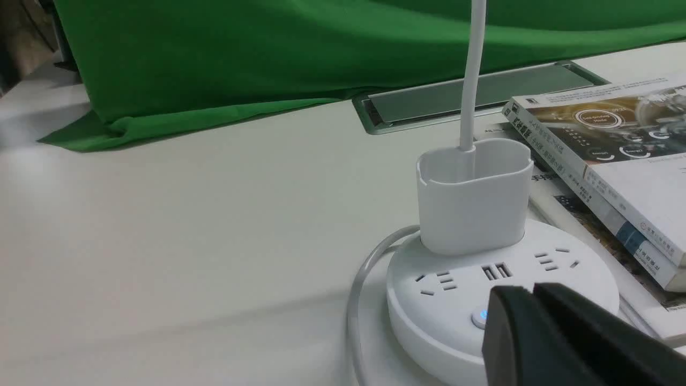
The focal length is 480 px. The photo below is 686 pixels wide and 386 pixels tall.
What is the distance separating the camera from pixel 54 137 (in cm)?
60.4

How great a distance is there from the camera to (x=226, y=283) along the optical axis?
1.157 feet

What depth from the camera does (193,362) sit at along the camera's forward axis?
0.983 ft

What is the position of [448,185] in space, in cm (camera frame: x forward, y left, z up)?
(27.8, -5.9, 0.8)

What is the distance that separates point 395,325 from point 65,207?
14.20 inches

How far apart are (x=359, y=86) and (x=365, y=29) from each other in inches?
2.71

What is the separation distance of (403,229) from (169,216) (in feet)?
0.693

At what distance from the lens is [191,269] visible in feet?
1.214

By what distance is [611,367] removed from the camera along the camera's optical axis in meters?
0.086

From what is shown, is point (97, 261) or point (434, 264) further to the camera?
point (97, 261)

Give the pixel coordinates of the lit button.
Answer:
[480, 317]

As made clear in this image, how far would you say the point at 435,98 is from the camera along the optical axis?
21.69 inches

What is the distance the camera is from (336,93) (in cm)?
61.0

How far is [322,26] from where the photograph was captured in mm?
568

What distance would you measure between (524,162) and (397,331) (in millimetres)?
125

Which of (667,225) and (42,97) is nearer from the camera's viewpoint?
(667,225)

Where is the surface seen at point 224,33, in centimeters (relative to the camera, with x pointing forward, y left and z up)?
(56.2, 14.0, 19.2)

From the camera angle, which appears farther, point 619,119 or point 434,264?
point 619,119
